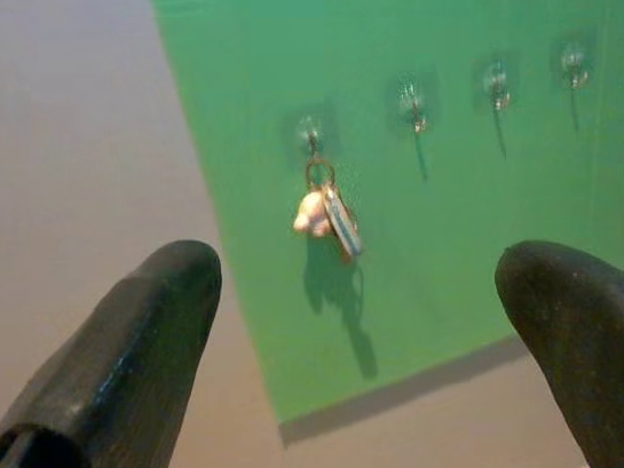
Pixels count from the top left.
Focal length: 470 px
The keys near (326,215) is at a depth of 38.1 cm.
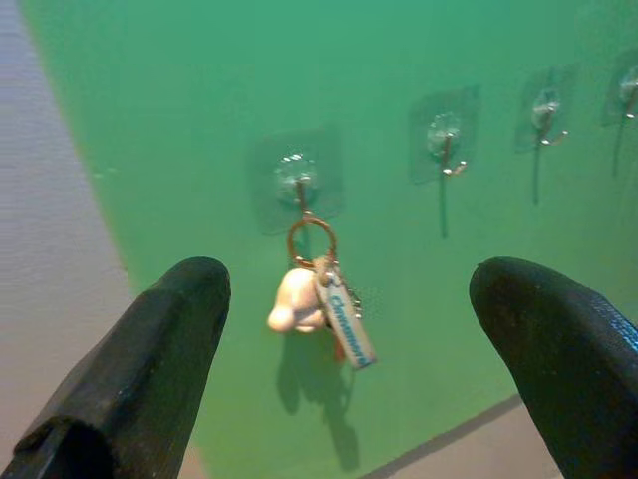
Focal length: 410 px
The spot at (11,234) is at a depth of 17.9 cm.
